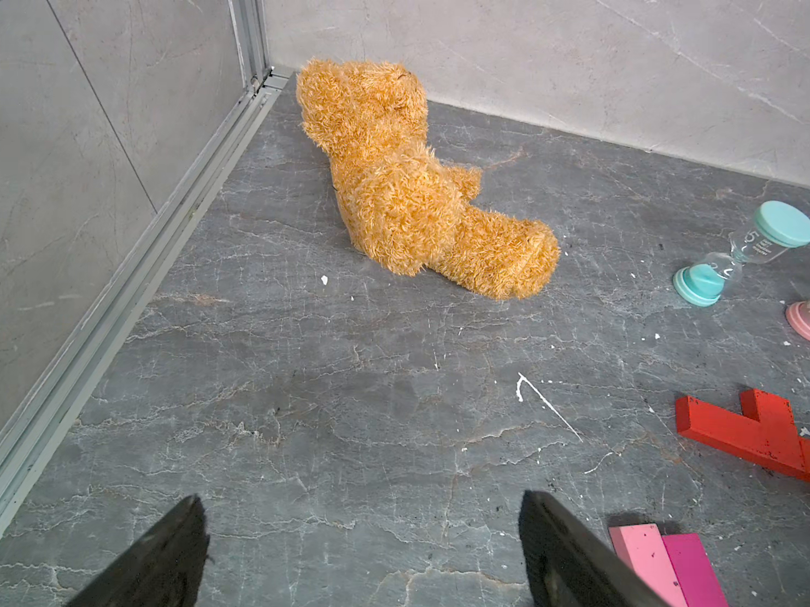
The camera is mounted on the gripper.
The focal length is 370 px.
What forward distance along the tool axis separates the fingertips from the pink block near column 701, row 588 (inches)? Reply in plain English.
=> The approach depth from the fingertips to the pink block near column 701, row 588 is about 3.1 in.
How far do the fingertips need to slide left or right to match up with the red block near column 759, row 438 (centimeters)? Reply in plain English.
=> To line the gripper up with the red block near column 759, row 438, it needs to move 32.4 cm right.
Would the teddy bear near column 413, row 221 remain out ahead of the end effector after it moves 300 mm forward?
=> no
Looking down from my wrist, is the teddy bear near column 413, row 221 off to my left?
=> no
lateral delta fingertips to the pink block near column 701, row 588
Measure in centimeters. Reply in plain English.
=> The arm's lateral step to align the jaws with the pink block near column 701, row 588 is 22.5 cm right.
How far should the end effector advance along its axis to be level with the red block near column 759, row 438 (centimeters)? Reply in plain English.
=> The along-axis distance from the fingertips to the red block near column 759, row 438 works out to 16.2 cm.
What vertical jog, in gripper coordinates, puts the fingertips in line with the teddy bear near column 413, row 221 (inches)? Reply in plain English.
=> The up/down offset of the teddy bear near column 413, row 221 from the tool axis, in the tool frame, is 1.5 in up.
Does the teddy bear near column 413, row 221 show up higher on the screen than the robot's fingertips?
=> Yes.
